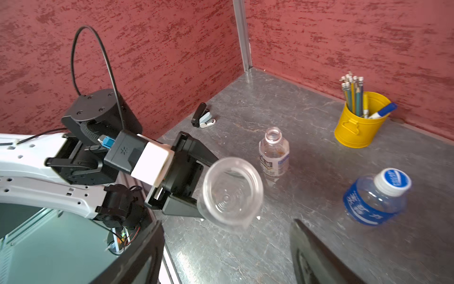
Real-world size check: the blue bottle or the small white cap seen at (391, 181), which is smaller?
small white cap

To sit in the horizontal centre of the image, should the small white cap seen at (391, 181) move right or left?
left

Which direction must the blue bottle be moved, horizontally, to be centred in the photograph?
left

